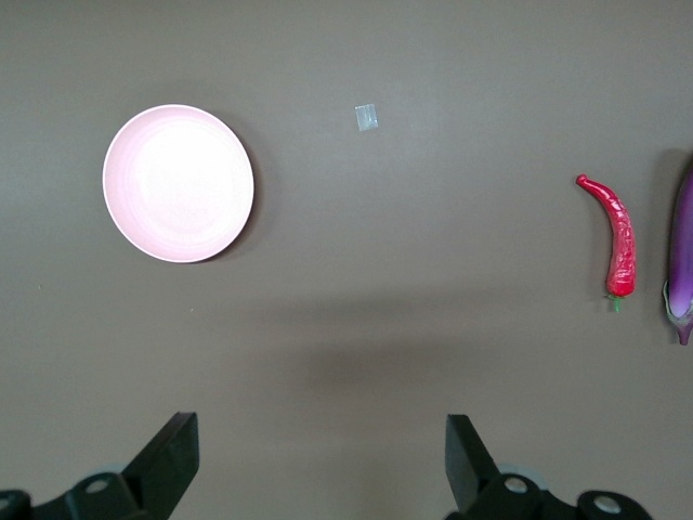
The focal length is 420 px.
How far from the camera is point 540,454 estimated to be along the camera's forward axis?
574 mm

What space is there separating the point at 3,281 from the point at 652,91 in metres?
0.893

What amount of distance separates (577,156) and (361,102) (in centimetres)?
27.8

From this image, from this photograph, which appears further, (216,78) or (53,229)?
(53,229)

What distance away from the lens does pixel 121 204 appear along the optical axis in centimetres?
55.1

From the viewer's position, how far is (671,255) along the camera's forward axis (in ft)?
1.703

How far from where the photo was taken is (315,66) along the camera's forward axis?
0.523 meters

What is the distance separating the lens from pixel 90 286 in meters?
0.585

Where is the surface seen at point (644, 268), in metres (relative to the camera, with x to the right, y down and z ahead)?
(0.377, 0.004, 0.531)

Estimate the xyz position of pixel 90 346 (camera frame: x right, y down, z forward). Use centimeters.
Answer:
(-37.3, 11.7, 59.8)

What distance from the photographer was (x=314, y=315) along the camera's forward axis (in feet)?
1.866

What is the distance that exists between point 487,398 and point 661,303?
0.830 feet

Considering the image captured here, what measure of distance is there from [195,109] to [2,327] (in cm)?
43.0

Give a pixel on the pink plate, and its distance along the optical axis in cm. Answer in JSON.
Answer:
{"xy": [178, 184], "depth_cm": 55.0}

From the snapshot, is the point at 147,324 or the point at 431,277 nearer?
the point at 431,277

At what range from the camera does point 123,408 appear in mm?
609

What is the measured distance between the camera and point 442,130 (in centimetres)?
52.4
